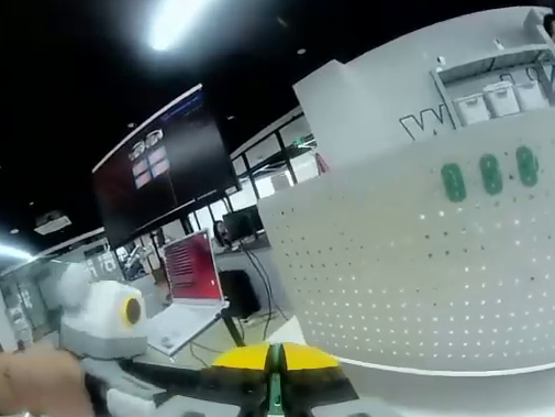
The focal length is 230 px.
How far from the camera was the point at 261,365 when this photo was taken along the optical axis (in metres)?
0.074

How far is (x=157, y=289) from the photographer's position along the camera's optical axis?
3881 millimetres

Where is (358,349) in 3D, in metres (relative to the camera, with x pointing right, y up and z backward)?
(0.158, -0.263, -0.365)

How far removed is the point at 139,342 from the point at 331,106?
9.900 feet

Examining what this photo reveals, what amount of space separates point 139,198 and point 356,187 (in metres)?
0.679

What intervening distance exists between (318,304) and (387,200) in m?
0.242

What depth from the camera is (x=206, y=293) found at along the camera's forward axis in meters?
0.709

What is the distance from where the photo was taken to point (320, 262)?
1.265ft

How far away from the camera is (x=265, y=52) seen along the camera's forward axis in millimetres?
2125

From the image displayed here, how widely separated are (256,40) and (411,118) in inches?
72.82

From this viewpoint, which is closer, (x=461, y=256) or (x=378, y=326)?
(x=461, y=256)

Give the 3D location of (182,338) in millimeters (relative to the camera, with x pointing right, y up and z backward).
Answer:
(-262, -351, -530)

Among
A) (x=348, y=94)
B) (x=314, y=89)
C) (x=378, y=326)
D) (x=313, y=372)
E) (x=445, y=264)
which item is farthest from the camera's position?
(x=314, y=89)

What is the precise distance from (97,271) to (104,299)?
6.340 metres

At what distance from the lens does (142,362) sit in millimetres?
142

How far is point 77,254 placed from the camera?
13.878 feet

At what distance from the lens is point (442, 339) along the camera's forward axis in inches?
9.69

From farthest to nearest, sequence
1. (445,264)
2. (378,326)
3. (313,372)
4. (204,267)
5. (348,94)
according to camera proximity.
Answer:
(348,94) > (204,267) > (378,326) > (445,264) > (313,372)

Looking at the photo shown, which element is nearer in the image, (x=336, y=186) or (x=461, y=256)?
(x=461, y=256)

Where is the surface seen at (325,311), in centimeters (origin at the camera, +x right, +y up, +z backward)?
(9.3, -19.4, -40.3)

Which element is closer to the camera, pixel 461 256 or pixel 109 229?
pixel 461 256

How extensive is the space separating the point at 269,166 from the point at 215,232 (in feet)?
6.190

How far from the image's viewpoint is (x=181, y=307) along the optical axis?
2.514 feet
